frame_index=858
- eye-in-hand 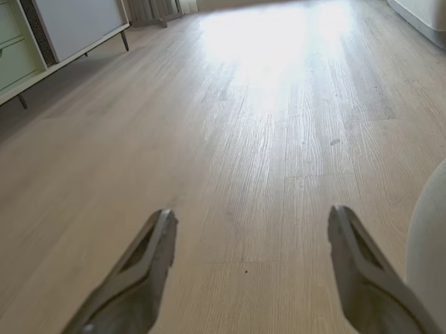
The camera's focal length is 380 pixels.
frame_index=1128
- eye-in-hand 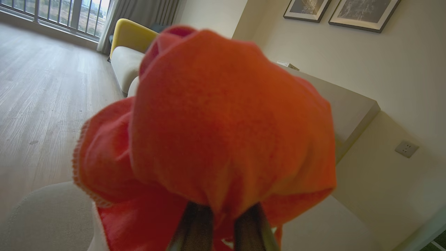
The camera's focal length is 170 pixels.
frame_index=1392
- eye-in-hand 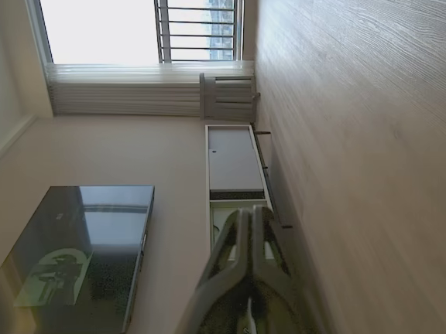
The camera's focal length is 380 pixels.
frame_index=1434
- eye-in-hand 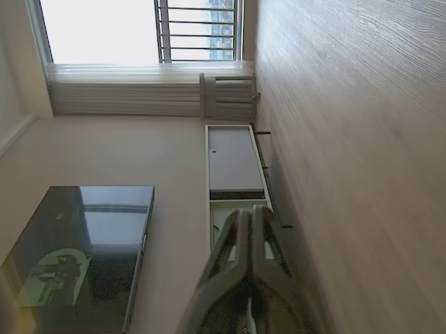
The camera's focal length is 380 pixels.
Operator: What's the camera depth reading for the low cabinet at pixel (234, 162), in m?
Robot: Its depth is about 2.35 m.
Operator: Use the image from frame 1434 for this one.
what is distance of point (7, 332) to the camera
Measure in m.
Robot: The depth is 1.69 m.
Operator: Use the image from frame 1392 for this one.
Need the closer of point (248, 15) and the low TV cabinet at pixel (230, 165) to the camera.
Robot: I'd say the low TV cabinet at pixel (230, 165).
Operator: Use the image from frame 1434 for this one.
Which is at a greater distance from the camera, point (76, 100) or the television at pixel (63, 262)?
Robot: point (76, 100)
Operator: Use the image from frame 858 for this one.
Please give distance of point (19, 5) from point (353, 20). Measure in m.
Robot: Around 1.71 m.
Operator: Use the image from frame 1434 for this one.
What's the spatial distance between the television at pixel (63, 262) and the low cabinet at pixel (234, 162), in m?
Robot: Roughly 1.07 m.
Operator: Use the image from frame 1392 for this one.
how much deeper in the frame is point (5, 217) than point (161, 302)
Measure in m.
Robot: By about 0.62 m.
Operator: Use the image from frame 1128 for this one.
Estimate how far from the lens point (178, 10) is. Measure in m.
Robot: Around 2.91 m.
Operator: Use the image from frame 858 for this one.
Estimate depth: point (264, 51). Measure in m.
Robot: 1.98 m, roughly.
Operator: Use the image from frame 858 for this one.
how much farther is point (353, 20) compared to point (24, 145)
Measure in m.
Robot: I'd say 0.65 m.
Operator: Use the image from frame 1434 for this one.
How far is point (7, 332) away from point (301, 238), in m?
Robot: The distance is about 1.43 m.
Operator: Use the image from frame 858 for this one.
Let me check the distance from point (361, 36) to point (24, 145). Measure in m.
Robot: They're about 1.61 m apart.
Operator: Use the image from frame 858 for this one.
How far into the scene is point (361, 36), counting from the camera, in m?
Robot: Approximately 1.88 m.
